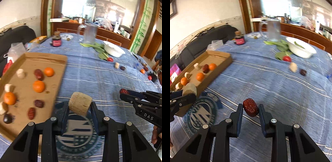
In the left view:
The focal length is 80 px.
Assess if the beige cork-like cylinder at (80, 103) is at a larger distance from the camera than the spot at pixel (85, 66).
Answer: no
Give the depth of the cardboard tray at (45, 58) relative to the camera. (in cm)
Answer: 27.6 centimeters
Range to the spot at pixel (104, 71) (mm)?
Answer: 306 millimeters
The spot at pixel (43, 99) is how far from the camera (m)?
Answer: 0.181 meters
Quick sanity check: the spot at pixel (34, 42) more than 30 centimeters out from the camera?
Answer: yes
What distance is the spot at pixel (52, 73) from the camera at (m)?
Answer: 0.229 meters
